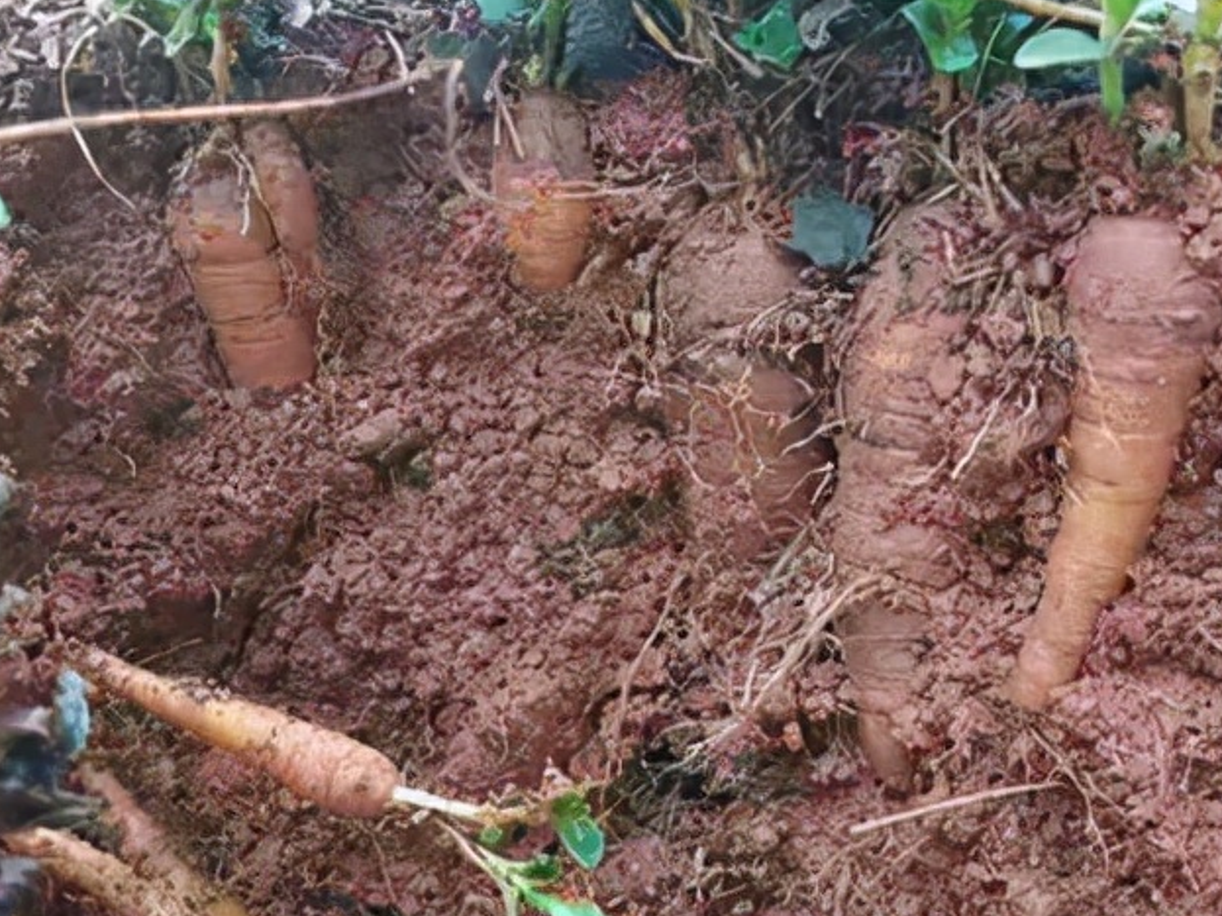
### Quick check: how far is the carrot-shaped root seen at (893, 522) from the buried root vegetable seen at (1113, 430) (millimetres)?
About 67 mm apart.

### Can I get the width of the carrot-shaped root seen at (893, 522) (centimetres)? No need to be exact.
I'd say 3 cm.

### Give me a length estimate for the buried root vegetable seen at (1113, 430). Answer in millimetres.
I'd say 131 mm.

